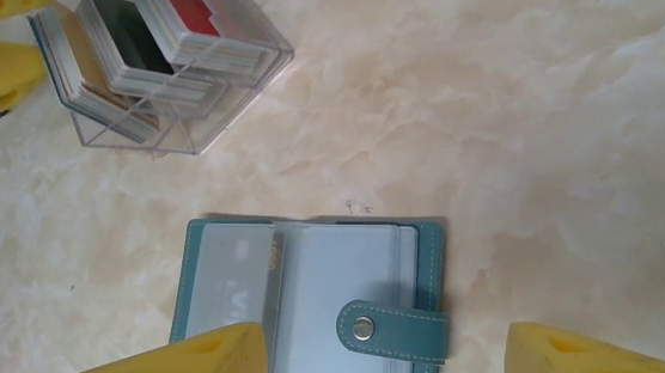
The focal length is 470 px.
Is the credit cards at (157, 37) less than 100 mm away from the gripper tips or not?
no
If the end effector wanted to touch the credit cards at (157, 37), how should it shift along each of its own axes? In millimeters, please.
left: 129 mm, up: 23 mm, forward: 205 mm
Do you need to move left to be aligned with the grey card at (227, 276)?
yes
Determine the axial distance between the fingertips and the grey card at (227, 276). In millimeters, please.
approximately 140 mm
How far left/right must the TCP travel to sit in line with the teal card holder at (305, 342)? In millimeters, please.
left: 38 mm
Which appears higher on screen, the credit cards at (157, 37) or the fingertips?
the credit cards at (157, 37)
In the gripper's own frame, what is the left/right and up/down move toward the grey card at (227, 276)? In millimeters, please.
left: 86 mm, down: 96 mm
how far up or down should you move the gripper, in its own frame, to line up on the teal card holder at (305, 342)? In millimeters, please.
down: 105 mm
